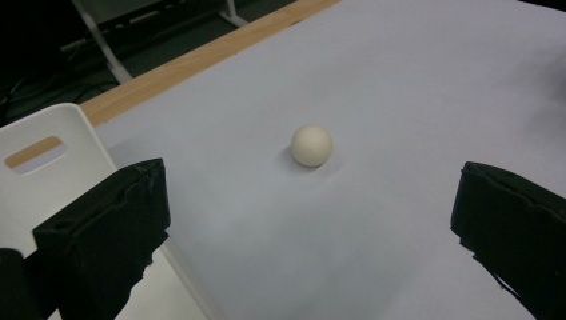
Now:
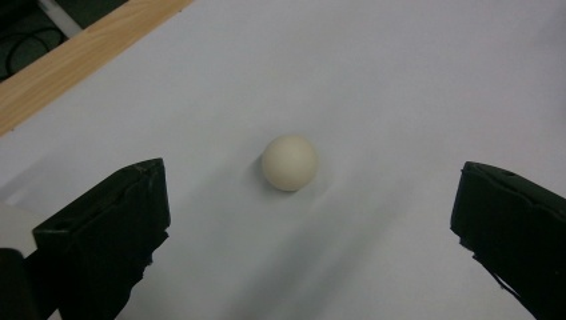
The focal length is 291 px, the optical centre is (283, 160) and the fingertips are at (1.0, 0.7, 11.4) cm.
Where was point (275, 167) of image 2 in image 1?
[299, 144]
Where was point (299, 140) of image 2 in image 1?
[319, 129]
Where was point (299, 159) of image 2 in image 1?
[319, 141]
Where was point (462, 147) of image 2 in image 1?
[456, 151]
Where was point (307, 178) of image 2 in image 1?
[324, 155]
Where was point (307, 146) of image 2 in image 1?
[325, 133]
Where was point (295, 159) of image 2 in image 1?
[315, 140]
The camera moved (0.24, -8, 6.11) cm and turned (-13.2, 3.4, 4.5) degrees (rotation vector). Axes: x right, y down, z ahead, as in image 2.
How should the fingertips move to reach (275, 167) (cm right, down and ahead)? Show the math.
In image 1: (299, 144)
Lens distortion: small
With the camera's turn undone = (299, 144) rotated by (13.2, -3.4, -4.5) degrees = (278, 74)
Disparity in y = 74 - 167 = -93 px
Pixels from centre = 74 - 160 = -86 px
Depth = (focal length * move down - pixels from centre * move ahead) / disparity = (291 * (-8) - (-86) * 6.11) / (-93) = (-2328 - (-525.46)) / (-93) = -1802.54 / (-93) = 19.4 cm
Right of the camera = (x - centre x) * depth / focal length = (275 - 283) * 19.4 / 291 = -0.5 cm
Down from the camera = (y - centre y) * depth / focal length = (167 - 160) * 19.4 / 291 = 0.5 cm
From the fingertips = (right, down, depth) - fingertips = (-0.5, 0.5, 19.4) - (1.0, 0.7, 11.4) = (-1.5, -0.2, 8.0) cm
Would the fingertips close on that exact spot? no
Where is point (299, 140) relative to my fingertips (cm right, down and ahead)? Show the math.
In image 1: (319, 129)
Lens distortion: small
With the camera's turn undone = (319, 129) rotated by (13.2, -3.4, -4.5) degrees = (298, 56)
Disparity in y = 56 - 140 = -84 px
Pixels from centre = 56 - 160 = -104 px
Depth = (focal length * move down - pixels from centre * move ahead) / disparity = (291 * (-8) - (-104) * 6.11) / (-84) = (-2328 - (-635.44)) / (-84) = -1692.56 / (-84) = 20.1 cm
Right of the camera = (x - centre x) * depth / focal length = (299 - 283) * 20.1 / 291 = 1.1 cm
Down from the camera = (y - centre y) * depth / focal length = (140 - 160) * 20.1 / 291 = -1.4 cm
From the fingertips = (right, down, depth) - fingertips = (1.1, -1.4, 20.1) - (1.0, 0.7, 11.4) = (0.1, -2.1, 8.7) cm
Would the fingertips close on that exact spot? no
